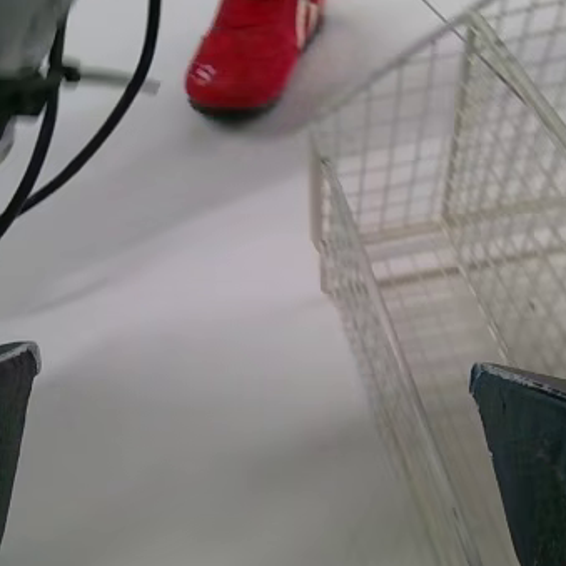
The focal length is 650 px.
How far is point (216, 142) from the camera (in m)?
0.438
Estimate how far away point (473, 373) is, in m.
0.105
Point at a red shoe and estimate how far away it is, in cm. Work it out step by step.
Location: (267, 20)
Opposite edges: (219, 11), (302, 51)
Apparent size = √((302 − 219)² + (51 − 11)²) = 92 px
Actual size ≈ 6.4 cm
Distance = focal length × actual size / apparent size = 650 × 6.4 / 92 = 45.2 cm
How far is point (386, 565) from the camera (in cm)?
25.5
